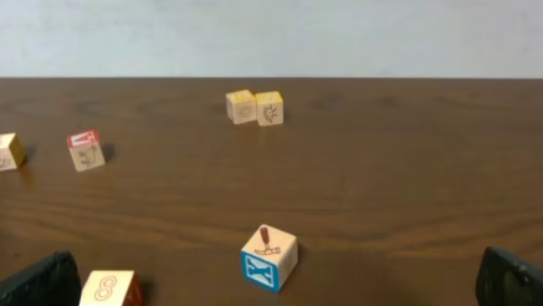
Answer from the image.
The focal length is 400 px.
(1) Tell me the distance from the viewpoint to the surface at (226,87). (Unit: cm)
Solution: 58.0 cm
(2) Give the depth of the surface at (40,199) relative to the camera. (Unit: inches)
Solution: 15.1 in
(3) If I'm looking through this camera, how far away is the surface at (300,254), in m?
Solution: 0.319 m
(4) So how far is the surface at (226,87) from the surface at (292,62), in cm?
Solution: 10.2 cm
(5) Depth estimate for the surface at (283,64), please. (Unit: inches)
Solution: 22.9 in
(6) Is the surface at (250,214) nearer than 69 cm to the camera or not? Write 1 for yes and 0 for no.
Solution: 1
